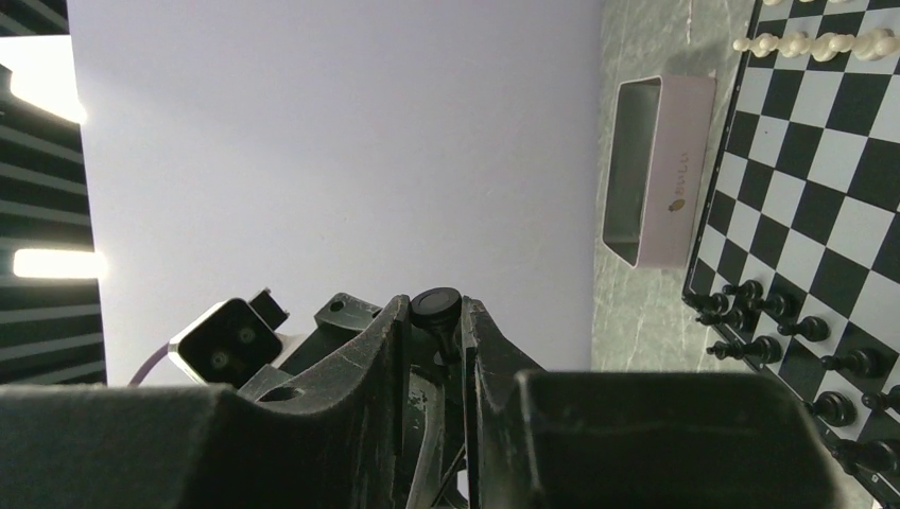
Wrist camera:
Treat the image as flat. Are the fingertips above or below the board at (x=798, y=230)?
The fingertips appear below the board at (x=798, y=230) in the image.

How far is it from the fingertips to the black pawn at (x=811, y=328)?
25.3 centimetres, roughly.

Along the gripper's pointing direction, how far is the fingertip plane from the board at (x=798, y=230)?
Close to 12.1 centimetres.

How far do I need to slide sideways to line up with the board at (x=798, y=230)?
About 22.6 centimetres right.

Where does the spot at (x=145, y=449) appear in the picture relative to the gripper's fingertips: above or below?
The spot at (x=145, y=449) appears below the gripper's fingertips in the picture.

